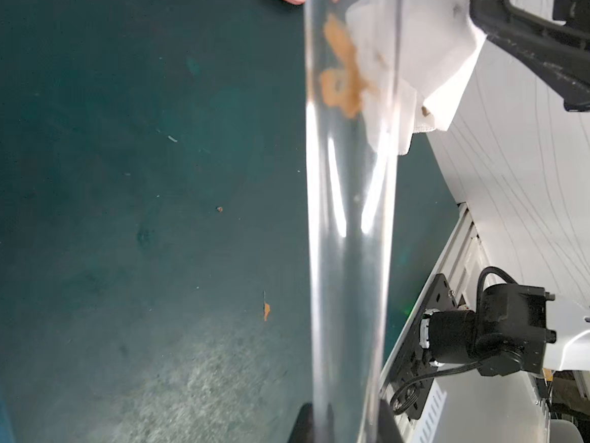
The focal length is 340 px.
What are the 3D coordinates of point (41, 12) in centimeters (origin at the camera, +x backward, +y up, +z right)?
(-22.8, 11.6, -14.8)

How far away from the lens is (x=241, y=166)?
30.0 centimetres

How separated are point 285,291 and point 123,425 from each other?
5.57 inches

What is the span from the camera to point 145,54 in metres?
0.265

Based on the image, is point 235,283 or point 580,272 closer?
point 235,283

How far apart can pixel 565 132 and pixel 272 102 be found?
0.458 meters

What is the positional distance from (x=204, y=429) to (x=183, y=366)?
0.141 feet

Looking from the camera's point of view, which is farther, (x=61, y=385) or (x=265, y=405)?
(x=265, y=405)

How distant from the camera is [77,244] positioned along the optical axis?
21.4 centimetres

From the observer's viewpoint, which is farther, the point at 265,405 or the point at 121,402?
the point at 265,405

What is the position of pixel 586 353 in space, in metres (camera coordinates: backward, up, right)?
(-0.300, -0.123, 0.291)

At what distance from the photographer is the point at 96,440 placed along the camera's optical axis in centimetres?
19.9

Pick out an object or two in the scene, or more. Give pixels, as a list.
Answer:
- tube (348,255)

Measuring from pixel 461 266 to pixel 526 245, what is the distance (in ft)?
0.522

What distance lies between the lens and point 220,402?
24.6 cm

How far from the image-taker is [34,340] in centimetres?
19.3

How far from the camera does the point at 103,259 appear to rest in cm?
22.0

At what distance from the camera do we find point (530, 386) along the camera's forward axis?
2.265 feet
